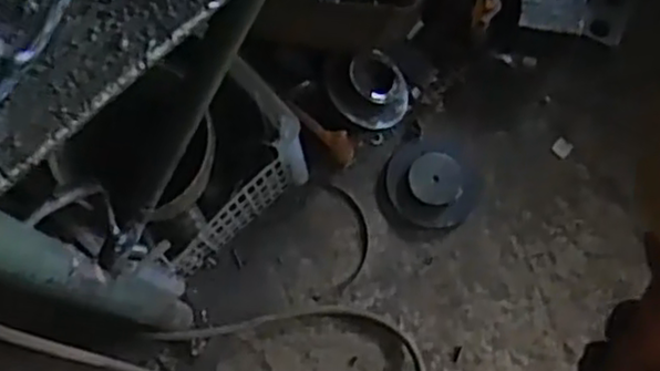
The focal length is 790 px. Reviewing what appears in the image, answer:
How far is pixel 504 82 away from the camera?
123.6cm

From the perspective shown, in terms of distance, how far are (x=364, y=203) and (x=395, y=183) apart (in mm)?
57

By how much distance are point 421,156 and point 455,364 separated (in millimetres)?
319

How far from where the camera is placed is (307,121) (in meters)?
1.107

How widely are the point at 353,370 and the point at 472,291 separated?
0.712ft

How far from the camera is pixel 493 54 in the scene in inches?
47.75

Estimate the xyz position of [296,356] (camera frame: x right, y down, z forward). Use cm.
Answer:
(-5.1, 25.8, 120.4)

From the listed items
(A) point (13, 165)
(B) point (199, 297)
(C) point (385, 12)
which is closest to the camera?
(A) point (13, 165)

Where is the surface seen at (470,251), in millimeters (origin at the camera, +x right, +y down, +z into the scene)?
(216, 103, 1232)

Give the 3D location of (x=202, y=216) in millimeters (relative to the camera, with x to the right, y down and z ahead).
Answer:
(-183, 44, 1134)

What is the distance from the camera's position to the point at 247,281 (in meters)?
1.222

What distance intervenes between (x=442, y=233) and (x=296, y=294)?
9.62 inches

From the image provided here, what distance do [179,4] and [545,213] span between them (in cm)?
96.6

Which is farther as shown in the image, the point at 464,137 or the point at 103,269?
the point at 464,137

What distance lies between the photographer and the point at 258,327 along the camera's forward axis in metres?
1.214

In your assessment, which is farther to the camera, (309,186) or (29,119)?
(309,186)

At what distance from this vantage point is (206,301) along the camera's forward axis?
47.67 inches

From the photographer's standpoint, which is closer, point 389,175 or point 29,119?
point 29,119

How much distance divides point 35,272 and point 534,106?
0.885m

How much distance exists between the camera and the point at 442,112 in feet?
4.045

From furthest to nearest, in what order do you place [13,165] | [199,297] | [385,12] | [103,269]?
[199,297]
[385,12]
[103,269]
[13,165]

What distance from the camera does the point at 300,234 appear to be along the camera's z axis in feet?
4.062

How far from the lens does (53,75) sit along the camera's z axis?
0.363 meters
